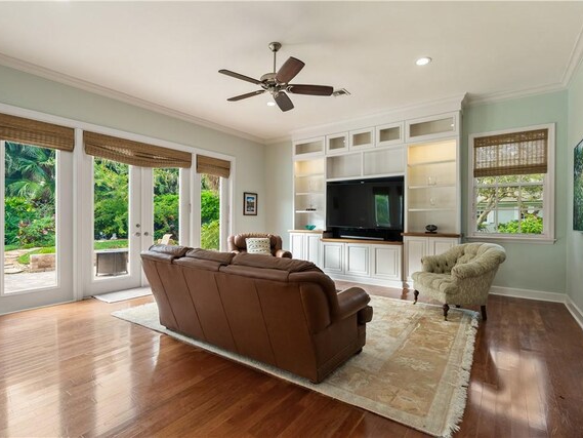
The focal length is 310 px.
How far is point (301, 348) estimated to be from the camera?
6.97 feet

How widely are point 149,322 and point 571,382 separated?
148 inches

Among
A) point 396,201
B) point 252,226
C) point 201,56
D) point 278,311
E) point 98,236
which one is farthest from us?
point 252,226

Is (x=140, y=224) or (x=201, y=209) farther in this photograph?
(x=201, y=209)

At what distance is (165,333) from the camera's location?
309cm

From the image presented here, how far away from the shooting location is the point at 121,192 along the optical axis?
15.5 ft

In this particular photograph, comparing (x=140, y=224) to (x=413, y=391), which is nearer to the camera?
(x=413, y=391)

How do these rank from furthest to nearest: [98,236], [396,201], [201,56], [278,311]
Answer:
1. [396,201]
2. [98,236]
3. [201,56]
4. [278,311]

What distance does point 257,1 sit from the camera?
2.60m

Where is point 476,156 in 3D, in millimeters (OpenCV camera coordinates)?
(2867, -968, 4898)

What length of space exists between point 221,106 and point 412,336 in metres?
4.29

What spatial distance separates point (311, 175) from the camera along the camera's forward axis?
21.9ft

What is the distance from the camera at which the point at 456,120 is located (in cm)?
480

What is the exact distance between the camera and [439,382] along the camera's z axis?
2.26 m

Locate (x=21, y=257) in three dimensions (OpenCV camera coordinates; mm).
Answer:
(-3361, 483, 3761)

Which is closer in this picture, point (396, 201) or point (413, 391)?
point (413, 391)

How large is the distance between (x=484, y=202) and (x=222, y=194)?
4.62 m

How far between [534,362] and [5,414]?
3.78m

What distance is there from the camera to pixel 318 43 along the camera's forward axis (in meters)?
3.24

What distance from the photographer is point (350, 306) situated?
2.33m

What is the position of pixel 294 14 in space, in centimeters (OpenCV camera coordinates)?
(2, -181, 276)

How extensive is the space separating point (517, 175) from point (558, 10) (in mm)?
2434

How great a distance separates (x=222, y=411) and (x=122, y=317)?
2.28m
